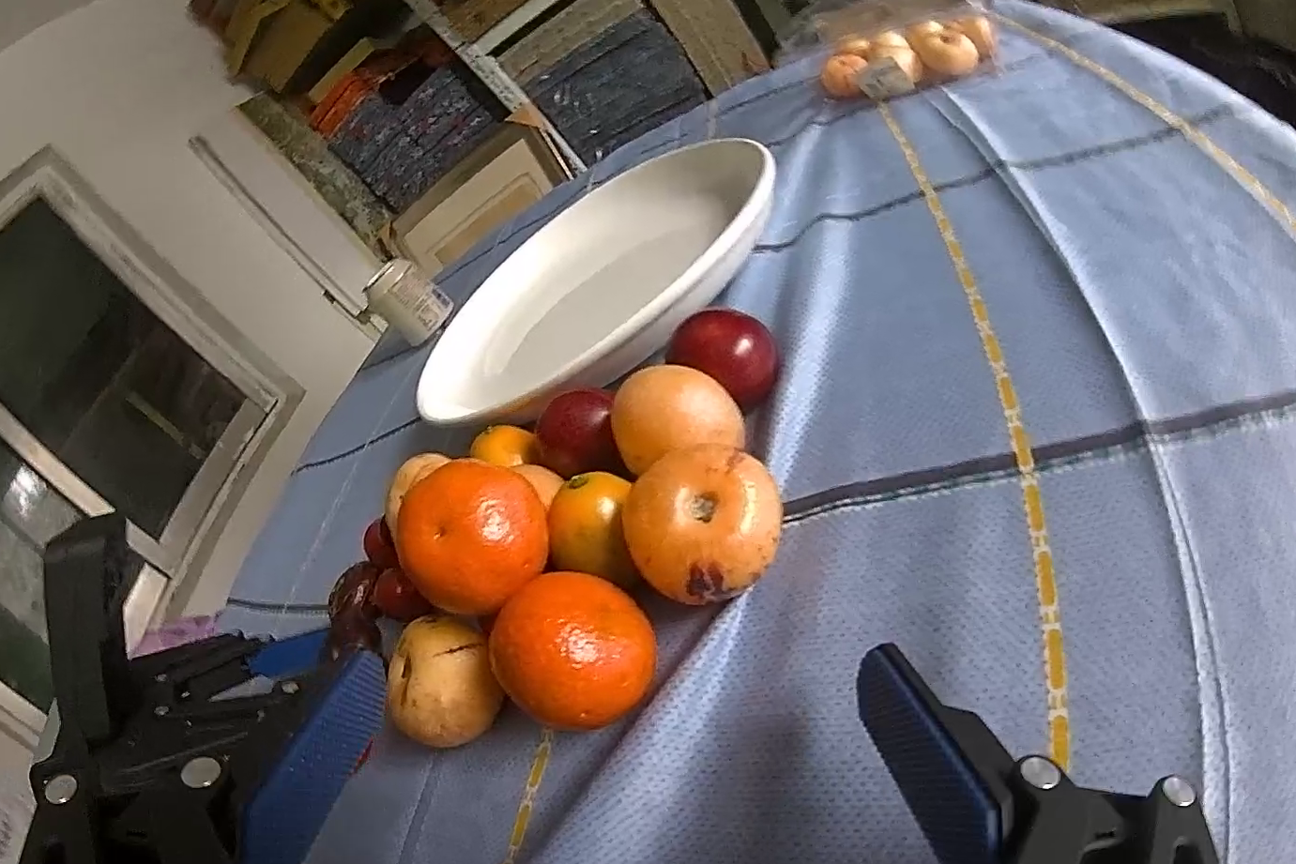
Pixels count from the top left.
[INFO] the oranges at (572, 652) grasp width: 1.8 in.
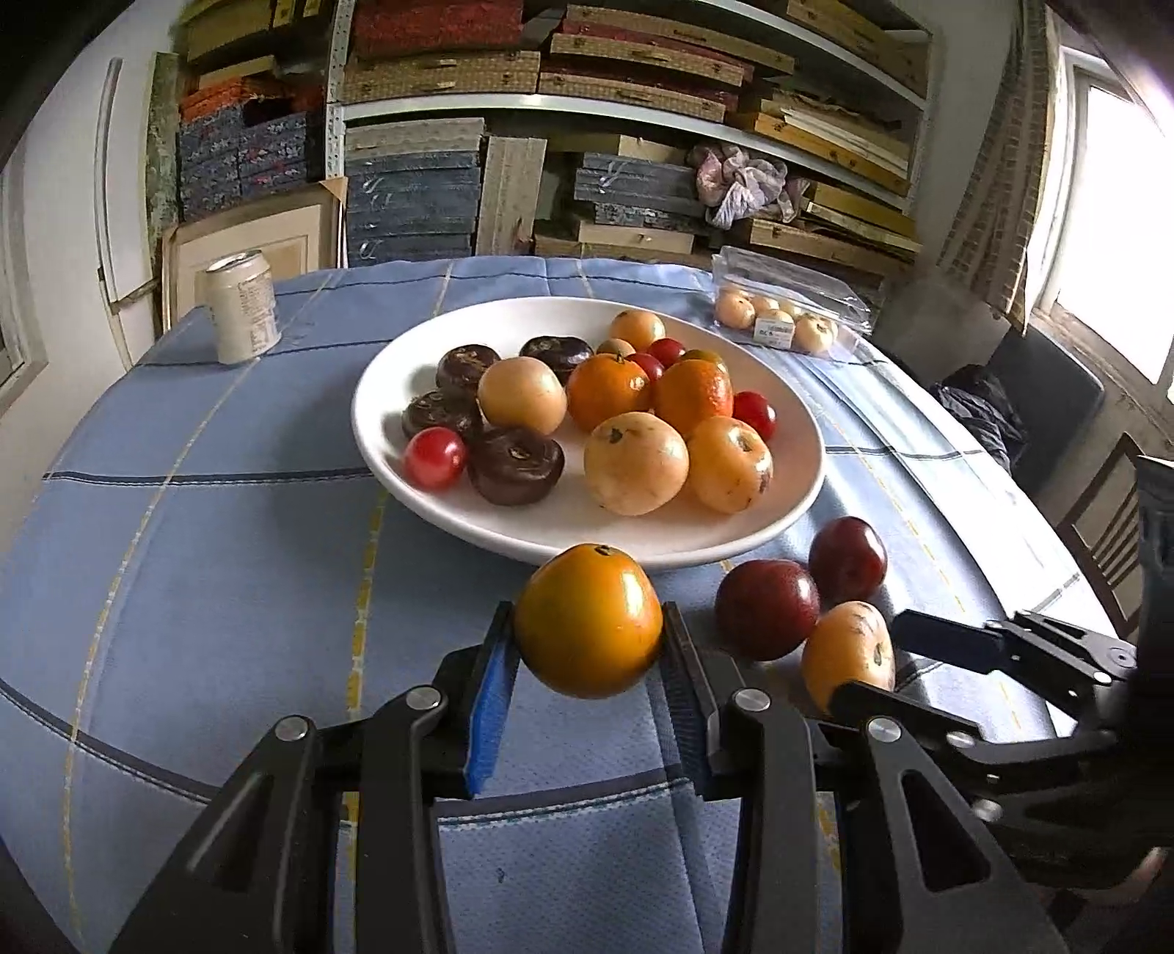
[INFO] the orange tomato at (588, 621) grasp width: 1.4 in.
